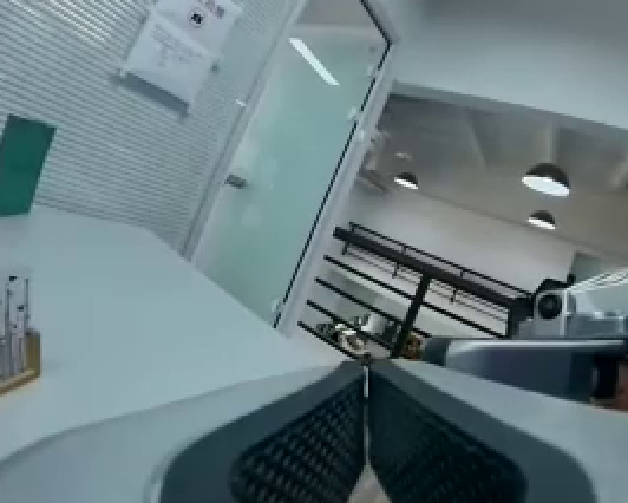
true distance the spot at column 286, row 17 to the spot at column 171, row 322 (m) = 1.47
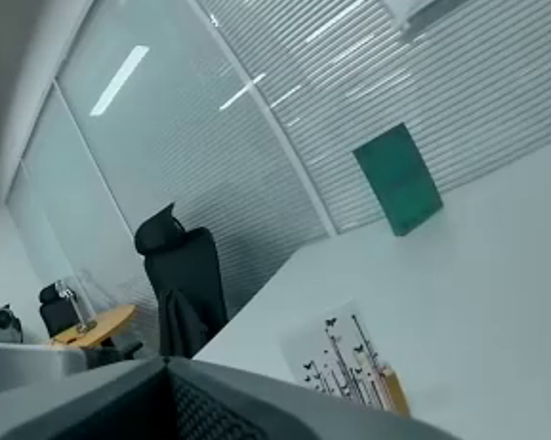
true distance the spot at column 220, row 178 to the spot at column 365, row 208 (m) = 0.62
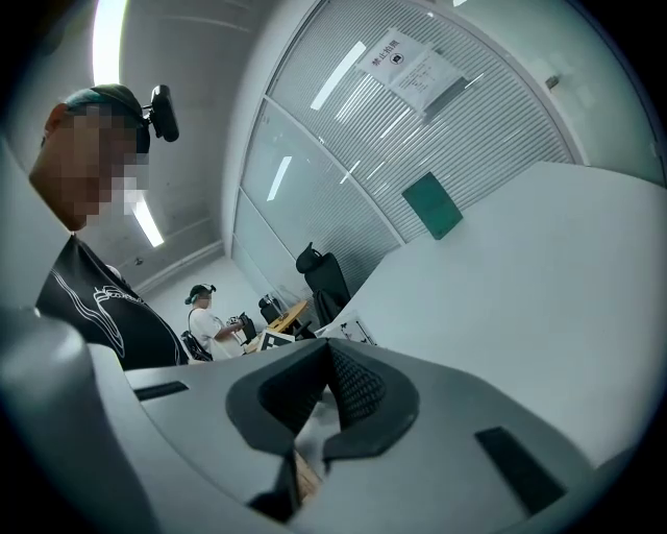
true distance the spot at column 272, row 340 to the spot at column 369, row 309 (m) = 0.41
